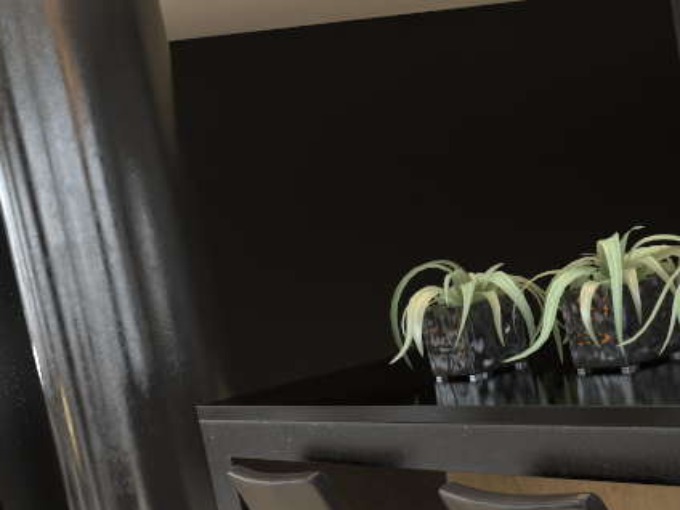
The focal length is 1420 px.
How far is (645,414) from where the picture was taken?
204 cm

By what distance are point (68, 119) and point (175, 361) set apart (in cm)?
78

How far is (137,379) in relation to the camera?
4.26 metres

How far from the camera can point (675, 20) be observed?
6097 millimetres

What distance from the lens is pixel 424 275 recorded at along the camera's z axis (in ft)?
31.3

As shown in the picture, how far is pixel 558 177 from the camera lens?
10.2 meters

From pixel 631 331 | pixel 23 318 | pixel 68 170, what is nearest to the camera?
pixel 631 331

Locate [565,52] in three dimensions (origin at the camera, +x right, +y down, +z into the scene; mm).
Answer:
(1590, -1410, 10331)

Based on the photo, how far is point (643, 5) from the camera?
10760 millimetres

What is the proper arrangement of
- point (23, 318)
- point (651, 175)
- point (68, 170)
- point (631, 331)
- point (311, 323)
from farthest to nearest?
1. point (651, 175)
2. point (311, 323)
3. point (23, 318)
4. point (68, 170)
5. point (631, 331)

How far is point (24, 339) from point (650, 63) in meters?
5.18

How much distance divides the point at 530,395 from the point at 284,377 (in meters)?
6.59

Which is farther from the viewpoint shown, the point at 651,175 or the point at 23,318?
the point at 651,175

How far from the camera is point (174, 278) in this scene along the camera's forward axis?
4411mm

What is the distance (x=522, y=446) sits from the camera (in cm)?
230

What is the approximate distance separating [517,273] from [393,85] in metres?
1.56

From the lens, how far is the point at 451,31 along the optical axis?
983cm

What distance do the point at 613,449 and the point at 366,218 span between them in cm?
726

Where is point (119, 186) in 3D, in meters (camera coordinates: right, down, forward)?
(-0.66, -0.20, 4.30)

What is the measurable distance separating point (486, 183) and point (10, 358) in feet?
11.5

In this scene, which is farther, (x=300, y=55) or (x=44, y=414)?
(x=300, y=55)

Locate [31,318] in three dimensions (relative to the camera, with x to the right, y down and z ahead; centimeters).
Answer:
(-95, 19, 435)
